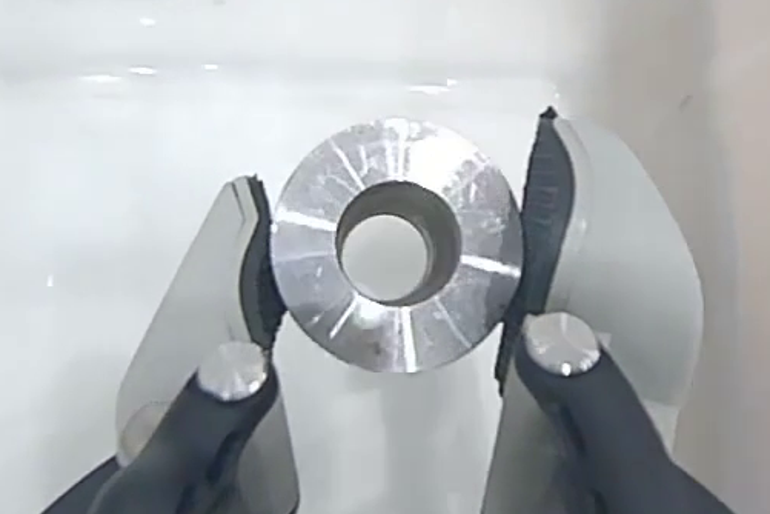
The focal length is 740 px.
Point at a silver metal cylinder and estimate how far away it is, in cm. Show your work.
Location: (451, 203)
Edges: (396, 119), (396, 371)
Span in pixels = 371 - 119 = 252 px
True span ≈ 3.8 cm
Distance = focal length · true span / span in pixels = 740 · 3.8 / 252 = 11.2 cm
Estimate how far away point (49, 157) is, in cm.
19.1
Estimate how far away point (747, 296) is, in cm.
12.1
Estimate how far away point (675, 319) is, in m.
0.098
